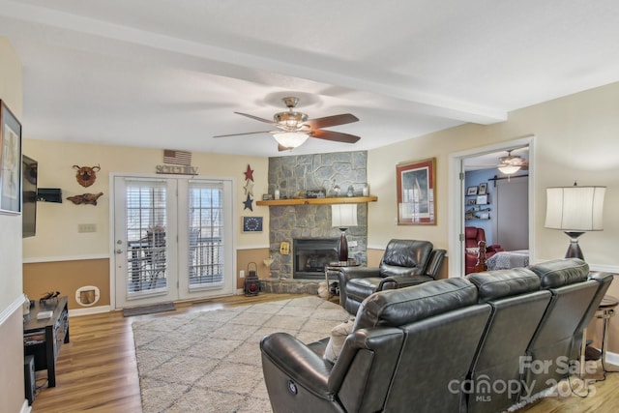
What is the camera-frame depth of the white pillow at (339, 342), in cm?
170.7
